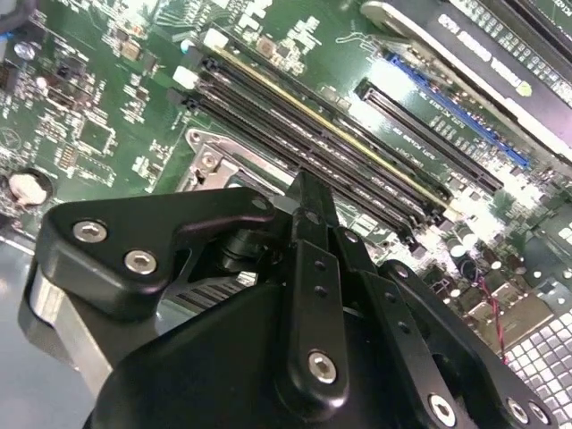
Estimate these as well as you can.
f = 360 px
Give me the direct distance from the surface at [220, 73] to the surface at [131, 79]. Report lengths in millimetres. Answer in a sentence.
The direct distance between the surface at [220, 73] and the surface at [131, 79] works out to 46 millimetres.
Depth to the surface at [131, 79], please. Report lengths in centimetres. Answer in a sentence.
Along the camera's viewing axis, the surface at [131, 79] is 17.4 centimetres out.
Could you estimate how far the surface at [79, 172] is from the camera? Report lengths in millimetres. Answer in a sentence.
The camera sees the surface at [79, 172] at a depth of 199 millimetres.
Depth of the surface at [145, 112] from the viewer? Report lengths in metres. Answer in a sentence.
The surface at [145, 112] sits 0.182 metres from the camera.
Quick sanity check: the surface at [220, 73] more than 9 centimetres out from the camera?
Yes
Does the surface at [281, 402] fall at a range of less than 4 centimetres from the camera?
No
